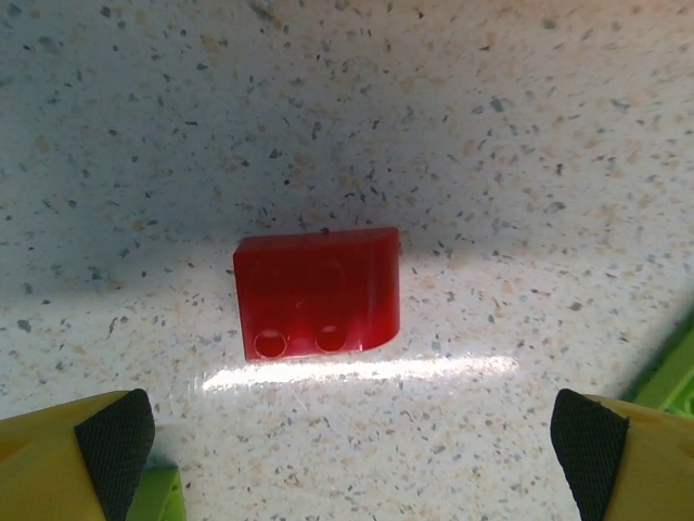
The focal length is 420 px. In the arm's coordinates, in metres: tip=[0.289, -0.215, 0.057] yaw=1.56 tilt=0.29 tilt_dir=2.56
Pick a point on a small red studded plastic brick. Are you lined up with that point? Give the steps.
Small red studded plastic brick: pixel (318, 292)
Where the gripper would land: (338, 359)
Gap right in the image ≈ -0.005 m
Gap up in the image ≈ 0.020 m
Image right, in the arm's axes = (cos(yaw), sin(yaw)) = (cos(1.56), sin(1.56)) = (0.011, 1.000)
Image up, in the arm's axes = (-sin(yaw), cos(yaw)) = (-1.000, 0.011)
Move = gap right × image right + gap up × image up = -0.005 × (0.011, 1.000) + 0.020 × (-1.000, 0.011) = (-0.020, -0.005) m
Target = tip + move = (0.289, -0.215) + (-0.020, -0.005) = (0.269, -0.220) m
Length of the move = √((-0.020)² + (-0.005)²) = 0.021 m
Lined up (within 0.02 m)? 0.021 ≥ 0.02, so no
